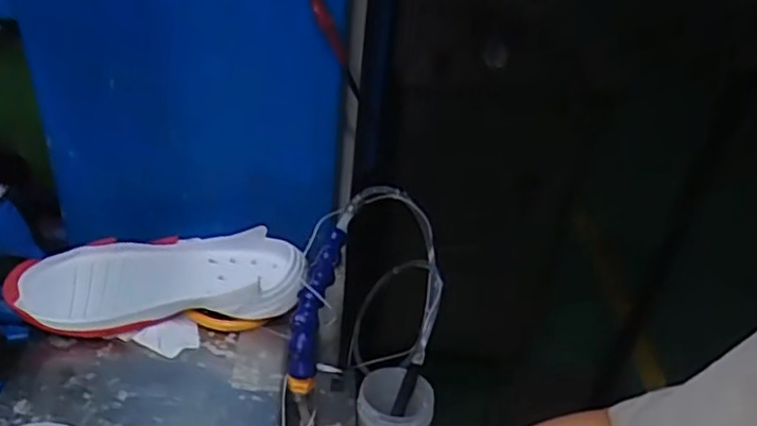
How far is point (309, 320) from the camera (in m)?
0.592
